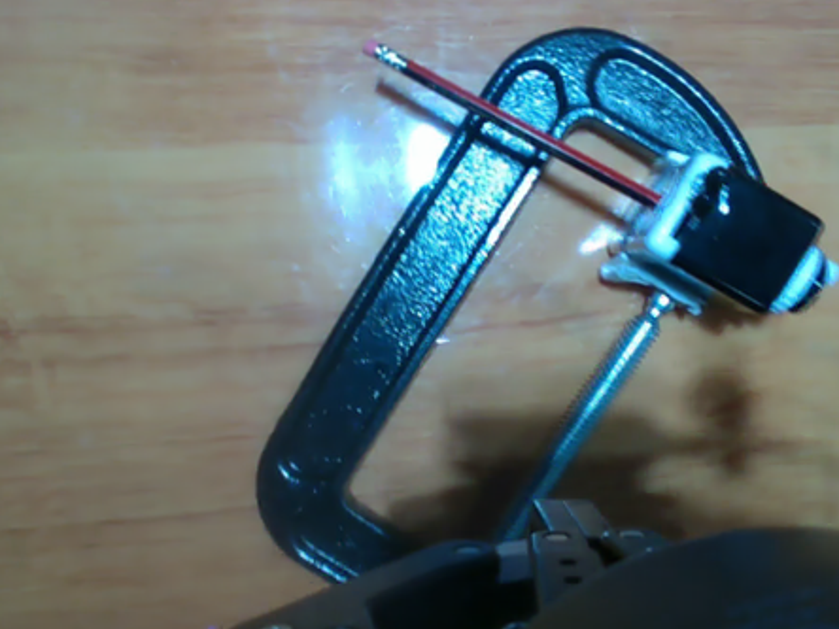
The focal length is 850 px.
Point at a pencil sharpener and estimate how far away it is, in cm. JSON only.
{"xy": [720, 244], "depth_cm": 33.6}
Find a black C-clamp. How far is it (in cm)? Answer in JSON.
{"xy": [586, 76], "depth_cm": 39.9}
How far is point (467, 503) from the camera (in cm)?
42.9
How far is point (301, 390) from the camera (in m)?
0.42
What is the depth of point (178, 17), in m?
0.42
